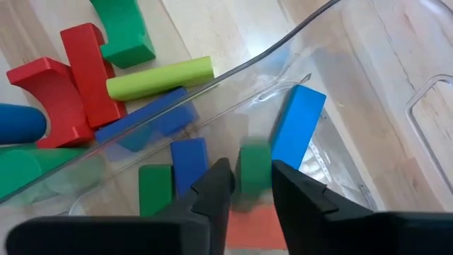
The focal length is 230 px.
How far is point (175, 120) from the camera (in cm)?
16.9
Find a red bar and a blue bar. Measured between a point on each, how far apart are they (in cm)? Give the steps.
Red bar: pixel (82, 39), depth: about 16.7 cm
Blue bar: pixel (301, 113), depth: about 16.3 cm
Gap across the image: about 17.0 cm
Depth gap = 16.7 - 16.3 = 0.4 cm
Straight-line distance = sqrt(gap across the image^2 + depth gap^2) = sqrt(17.0^2 + 0.4^2) = 17.0 cm
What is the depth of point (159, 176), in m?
0.165
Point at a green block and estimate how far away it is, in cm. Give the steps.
Position in the image: (154, 173)
Edges: (139, 190), (173, 190)
Size in the image = 173 - 139 = 34 px
Actual size: about 2.5 cm
Distance from the camera = focal length * actual size / size in the image = 230 * 2.5 / 34 = 16.9 cm
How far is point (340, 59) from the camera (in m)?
0.183
